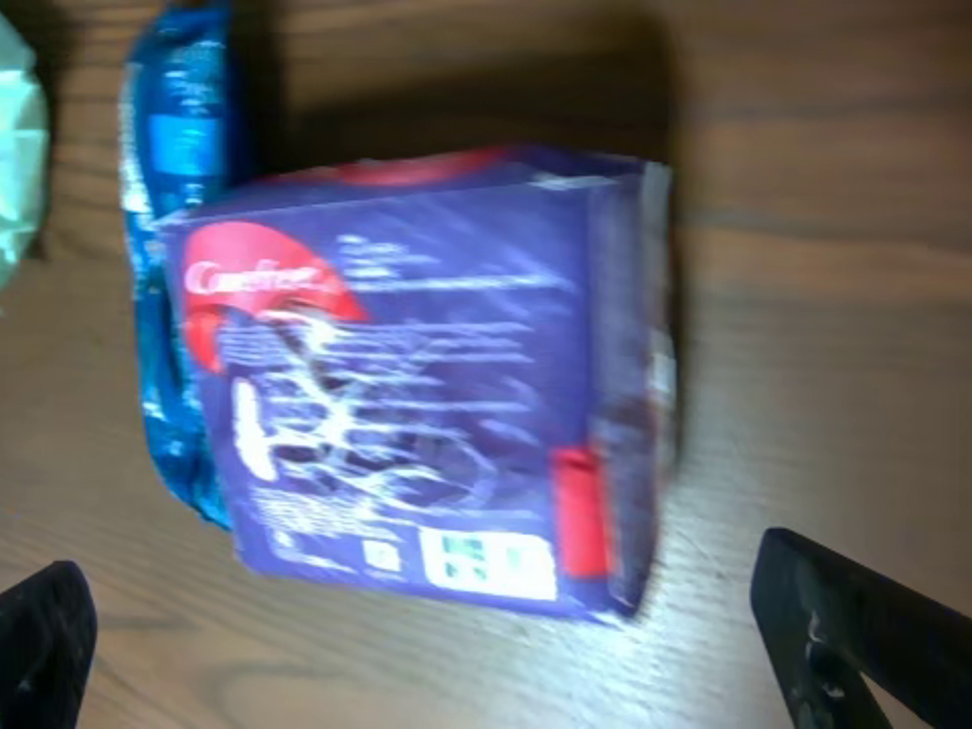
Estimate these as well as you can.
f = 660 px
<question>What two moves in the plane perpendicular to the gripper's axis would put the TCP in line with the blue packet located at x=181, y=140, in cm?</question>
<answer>Left 6.8 centimetres, up 5.0 centimetres</answer>
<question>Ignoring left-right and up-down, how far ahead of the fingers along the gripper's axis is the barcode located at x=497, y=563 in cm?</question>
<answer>6.3 centimetres</answer>
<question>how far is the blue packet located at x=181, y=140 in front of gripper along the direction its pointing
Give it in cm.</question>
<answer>13.6 centimetres</answer>
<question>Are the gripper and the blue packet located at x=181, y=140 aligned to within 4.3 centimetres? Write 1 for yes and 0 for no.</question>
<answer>0</answer>
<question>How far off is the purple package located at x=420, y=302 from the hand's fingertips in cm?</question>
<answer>7.9 centimetres</answer>
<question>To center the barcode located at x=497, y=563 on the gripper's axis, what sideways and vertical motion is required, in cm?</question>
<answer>Right 2.4 centimetres, down 4.9 centimetres</answer>
